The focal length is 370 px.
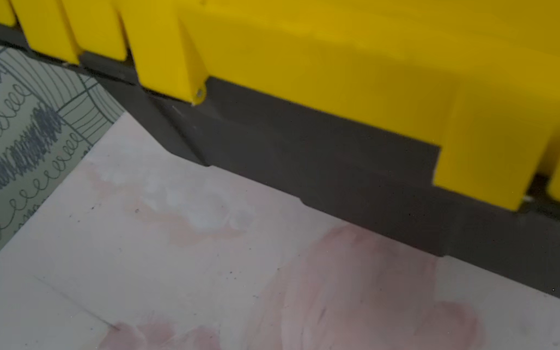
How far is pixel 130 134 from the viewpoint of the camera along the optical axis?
0.32 metres

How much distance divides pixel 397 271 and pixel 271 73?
14.5 cm

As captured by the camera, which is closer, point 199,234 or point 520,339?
point 520,339

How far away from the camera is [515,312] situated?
173mm

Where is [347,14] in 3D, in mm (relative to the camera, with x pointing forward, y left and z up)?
(81, -15, 33)

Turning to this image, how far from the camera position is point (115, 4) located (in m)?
0.12

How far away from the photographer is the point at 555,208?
0.233 feet

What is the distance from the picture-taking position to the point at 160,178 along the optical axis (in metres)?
0.29

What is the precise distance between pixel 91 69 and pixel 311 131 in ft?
0.27

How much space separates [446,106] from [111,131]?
0.30 metres

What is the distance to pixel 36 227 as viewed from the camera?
296 mm

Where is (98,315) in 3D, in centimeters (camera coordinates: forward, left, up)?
(24.8, 10.5, -8.1)

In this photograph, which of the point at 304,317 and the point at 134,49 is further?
the point at 304,317

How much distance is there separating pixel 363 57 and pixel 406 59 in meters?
0.01

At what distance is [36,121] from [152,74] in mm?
258

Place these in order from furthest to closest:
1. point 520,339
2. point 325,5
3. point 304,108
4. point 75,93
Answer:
1. point 75,93
2. point 520,339
3. point 304,108
4. point 325,5

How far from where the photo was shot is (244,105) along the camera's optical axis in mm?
130

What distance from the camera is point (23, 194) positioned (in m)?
0.35

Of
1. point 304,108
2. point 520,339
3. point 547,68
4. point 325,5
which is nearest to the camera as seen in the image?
point 547,68

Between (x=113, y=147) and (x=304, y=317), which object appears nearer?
(x=304, y=317)

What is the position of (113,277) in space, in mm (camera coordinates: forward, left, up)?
(259, 101, -62)

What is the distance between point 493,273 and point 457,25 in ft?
0.55

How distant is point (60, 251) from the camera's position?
280 mm
